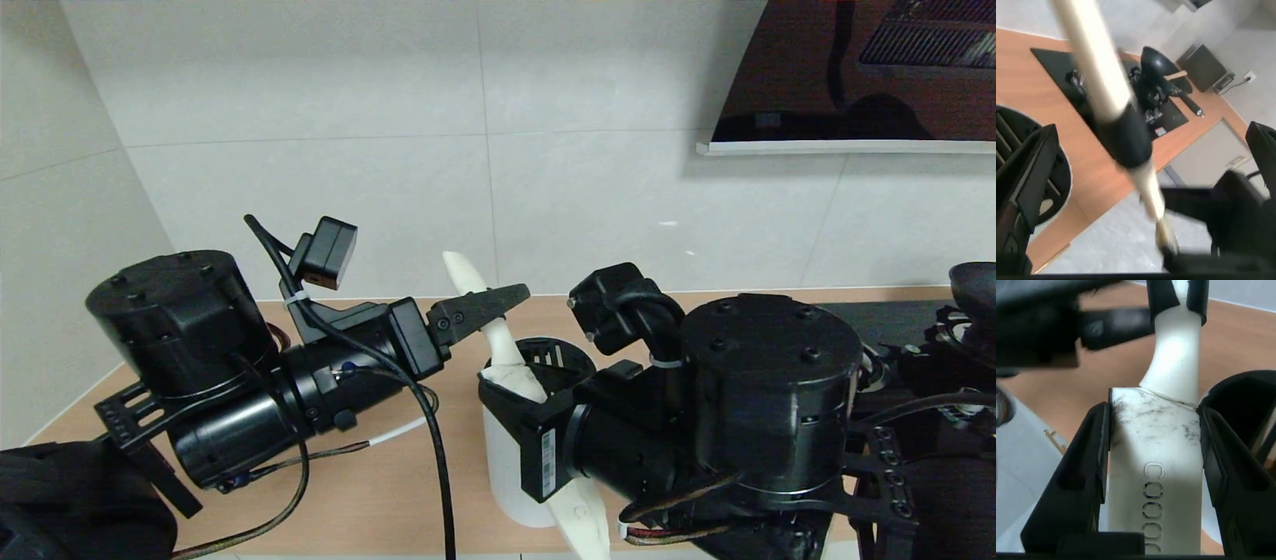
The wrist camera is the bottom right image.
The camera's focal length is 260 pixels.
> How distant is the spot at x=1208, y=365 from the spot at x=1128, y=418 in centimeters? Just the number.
54.1
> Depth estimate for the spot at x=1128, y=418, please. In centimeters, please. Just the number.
13.0
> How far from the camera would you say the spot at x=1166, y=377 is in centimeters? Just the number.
13.0
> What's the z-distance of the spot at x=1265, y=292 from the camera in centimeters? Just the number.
66.4
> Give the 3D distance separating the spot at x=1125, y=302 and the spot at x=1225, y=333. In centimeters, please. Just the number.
42.8
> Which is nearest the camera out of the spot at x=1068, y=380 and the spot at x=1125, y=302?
spot at x=1068, y=380
